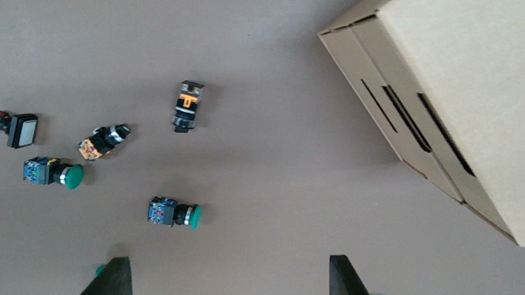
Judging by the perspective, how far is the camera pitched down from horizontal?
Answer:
75°
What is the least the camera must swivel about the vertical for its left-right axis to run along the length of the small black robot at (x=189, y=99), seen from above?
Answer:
74°
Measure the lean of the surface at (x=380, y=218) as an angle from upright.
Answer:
90°
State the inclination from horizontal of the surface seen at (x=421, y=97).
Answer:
89°
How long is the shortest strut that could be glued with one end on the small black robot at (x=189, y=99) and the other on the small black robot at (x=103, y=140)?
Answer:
7.2 cm
